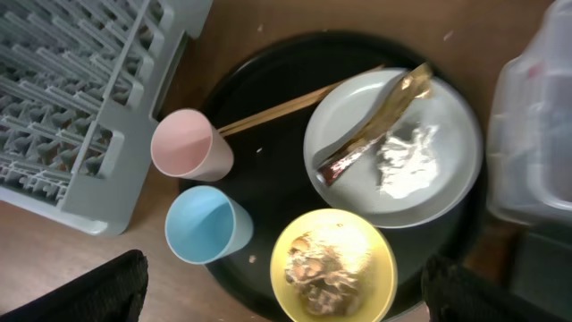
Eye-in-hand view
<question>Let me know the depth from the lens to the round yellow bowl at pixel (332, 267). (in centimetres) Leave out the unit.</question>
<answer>31.1</answer>
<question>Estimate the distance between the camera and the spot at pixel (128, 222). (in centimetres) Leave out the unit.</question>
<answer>40.7</answer>
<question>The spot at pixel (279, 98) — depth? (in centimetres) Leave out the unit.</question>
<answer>40.5</answer>
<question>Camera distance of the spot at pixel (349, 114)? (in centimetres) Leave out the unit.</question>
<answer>37.0</answer>
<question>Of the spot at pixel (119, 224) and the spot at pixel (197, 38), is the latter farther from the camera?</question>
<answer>Yes</answer>
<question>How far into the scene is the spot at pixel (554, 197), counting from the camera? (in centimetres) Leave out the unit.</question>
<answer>21.5</answer>
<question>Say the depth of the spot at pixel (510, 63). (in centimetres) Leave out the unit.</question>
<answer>33.5</answer>
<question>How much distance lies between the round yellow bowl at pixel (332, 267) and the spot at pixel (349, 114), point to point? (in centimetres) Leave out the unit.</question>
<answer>18.7</answer>
